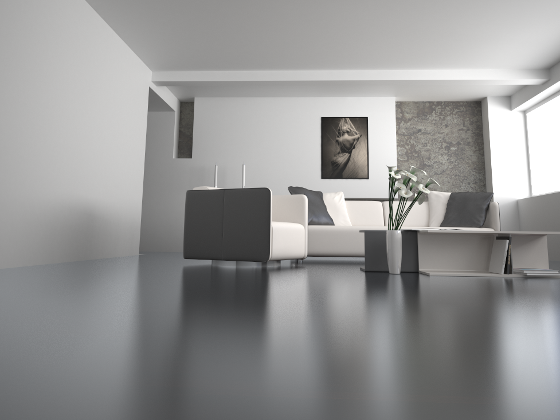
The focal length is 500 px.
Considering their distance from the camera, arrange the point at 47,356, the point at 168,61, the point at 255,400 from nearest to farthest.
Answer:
1. the point at 255,400
2. the point at 47,356
3. the point at 168,61

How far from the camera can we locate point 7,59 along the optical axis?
353cm

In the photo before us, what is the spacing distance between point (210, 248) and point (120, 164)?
2062 mm

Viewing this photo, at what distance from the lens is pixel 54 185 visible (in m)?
4.34

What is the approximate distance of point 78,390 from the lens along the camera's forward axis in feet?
2.80

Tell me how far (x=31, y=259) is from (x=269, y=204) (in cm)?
193

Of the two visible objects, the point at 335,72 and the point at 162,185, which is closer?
the point at 335,72

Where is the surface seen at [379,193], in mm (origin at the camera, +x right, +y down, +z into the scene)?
(1551, -254, 7892)

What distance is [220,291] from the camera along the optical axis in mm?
2382

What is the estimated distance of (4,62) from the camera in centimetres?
350

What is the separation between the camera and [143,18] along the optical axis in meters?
5.09

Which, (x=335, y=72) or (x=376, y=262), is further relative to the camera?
(x=335, y=72)

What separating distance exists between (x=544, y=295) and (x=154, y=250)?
6.48 m

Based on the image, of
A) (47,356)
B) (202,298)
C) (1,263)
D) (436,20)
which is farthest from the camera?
(436,20)

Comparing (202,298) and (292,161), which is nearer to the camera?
(202,298)

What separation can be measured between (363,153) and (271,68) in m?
2.17

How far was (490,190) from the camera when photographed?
26.0 ft

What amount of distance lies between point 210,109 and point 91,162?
3363 mm

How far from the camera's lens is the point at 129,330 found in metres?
1.38

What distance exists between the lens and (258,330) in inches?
55.3

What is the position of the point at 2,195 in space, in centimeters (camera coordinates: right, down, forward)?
(-198, -11, 360)

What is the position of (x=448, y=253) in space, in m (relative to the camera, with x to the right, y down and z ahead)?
(1.27, 0.32, 3.89)

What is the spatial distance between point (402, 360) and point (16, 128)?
355cm
